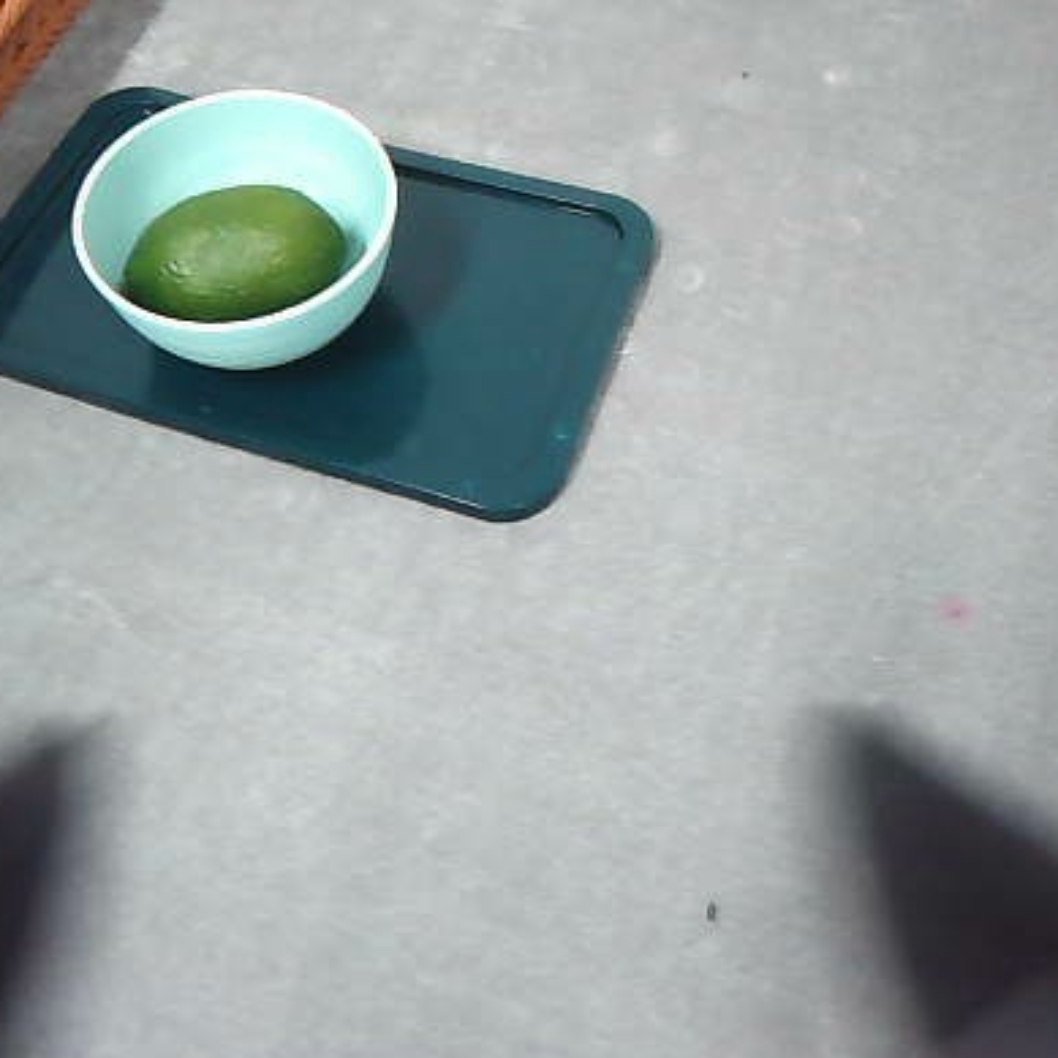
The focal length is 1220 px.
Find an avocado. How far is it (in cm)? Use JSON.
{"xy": [232, 257], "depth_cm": 44.5}
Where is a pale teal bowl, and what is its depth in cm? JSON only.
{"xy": [357, 183], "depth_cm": 47.4}
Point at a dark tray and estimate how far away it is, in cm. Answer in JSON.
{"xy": [493, 365], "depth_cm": 48.0}
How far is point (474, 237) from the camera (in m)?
0.518
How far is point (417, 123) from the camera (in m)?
0.561
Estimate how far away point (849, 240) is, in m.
0.510
